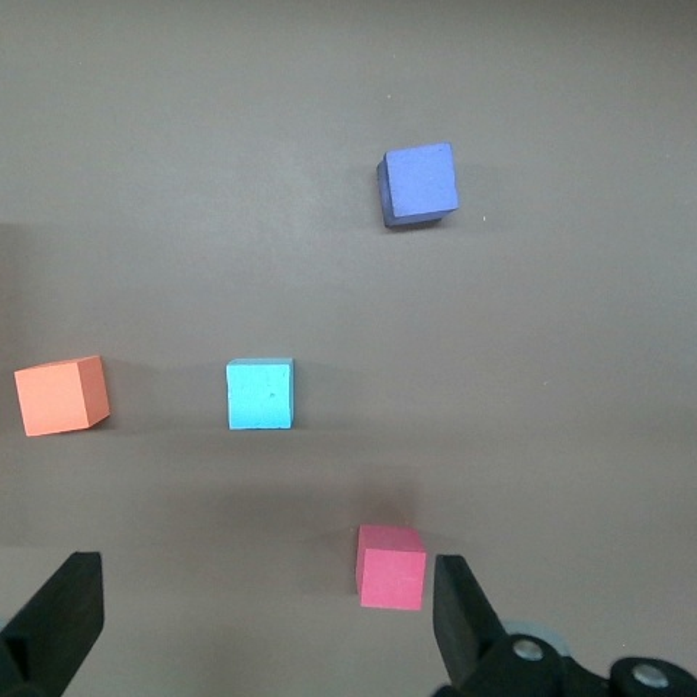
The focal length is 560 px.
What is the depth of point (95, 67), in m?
0.543
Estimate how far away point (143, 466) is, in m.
0.589
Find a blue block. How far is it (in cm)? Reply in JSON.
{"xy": [416, 177], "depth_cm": 50.1}
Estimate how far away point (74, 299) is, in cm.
56.9
